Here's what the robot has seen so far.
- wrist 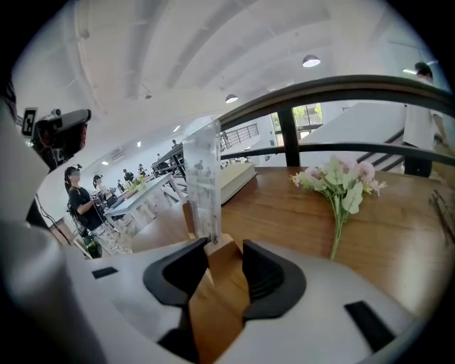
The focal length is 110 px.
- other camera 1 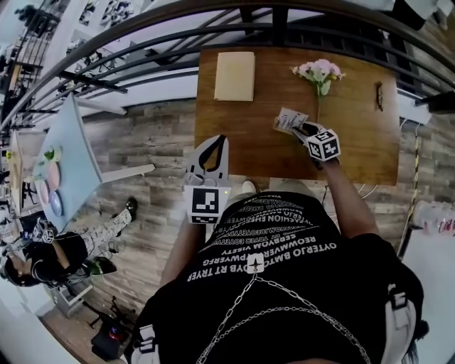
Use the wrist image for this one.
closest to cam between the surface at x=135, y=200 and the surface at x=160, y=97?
The surface at x=135, y=200
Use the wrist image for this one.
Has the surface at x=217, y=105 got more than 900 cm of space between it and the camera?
No
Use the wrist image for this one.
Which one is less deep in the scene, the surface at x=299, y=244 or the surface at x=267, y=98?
The surface at x=299, y=244
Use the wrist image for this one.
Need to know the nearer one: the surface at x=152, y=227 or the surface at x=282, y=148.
The surface at x=152, y=227
